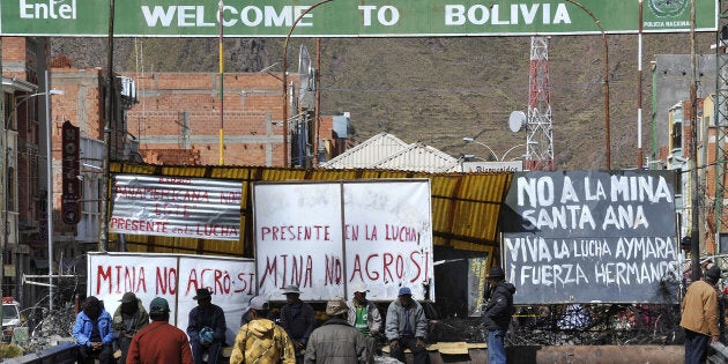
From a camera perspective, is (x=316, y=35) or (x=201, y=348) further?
(x=316, y=35)

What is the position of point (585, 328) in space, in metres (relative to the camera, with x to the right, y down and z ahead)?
(3.34, 2.22, 23.75)

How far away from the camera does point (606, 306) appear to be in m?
24.1

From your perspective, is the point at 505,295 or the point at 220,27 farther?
the point at 220,27

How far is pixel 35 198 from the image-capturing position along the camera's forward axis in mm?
63625

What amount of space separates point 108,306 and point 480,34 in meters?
9.62

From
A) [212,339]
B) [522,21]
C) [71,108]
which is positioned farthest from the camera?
[71,108]

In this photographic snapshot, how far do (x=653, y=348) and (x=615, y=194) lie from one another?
2.41 m

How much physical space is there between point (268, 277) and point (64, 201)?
137ft

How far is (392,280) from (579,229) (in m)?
3.04

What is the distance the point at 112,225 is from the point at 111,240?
0.86 metres

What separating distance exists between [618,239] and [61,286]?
27.6 metres

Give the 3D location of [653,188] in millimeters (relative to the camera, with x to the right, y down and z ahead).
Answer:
(4203, 101, 22844)

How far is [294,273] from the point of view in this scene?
22.0 metres

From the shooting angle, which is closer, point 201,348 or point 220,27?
point 201,348

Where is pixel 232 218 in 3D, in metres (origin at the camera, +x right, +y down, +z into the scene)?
(-1.92, 0.54, 22.98)

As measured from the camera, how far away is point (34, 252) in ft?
207

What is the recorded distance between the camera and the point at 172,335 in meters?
13.9

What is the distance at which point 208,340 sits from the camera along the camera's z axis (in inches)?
762

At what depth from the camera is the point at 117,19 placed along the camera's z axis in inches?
1139

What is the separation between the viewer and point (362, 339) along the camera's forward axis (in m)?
14.6

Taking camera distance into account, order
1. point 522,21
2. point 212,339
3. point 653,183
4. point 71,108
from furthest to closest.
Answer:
1. point 71,108
2. point 522,21
3. point 653,183
4. point 212,339

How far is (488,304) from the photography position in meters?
20.3
